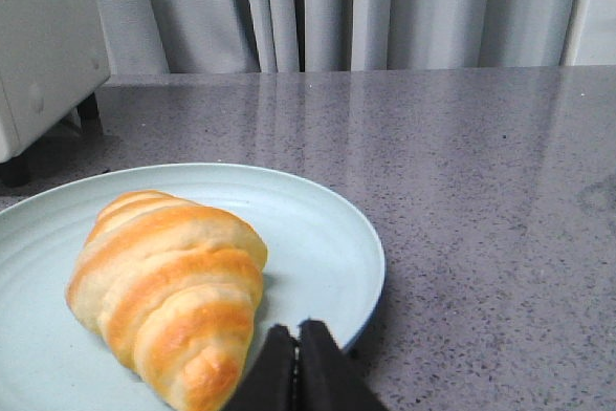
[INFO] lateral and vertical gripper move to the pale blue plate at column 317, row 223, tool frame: right: 1.1 centimeters, then down: 2.7 centimeters
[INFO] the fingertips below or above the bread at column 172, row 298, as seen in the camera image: below
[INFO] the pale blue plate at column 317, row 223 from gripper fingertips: 16.3 centimeters
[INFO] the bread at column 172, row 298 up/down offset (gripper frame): down: 2.2 centimeters
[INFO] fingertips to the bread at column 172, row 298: 8.7 centimeters
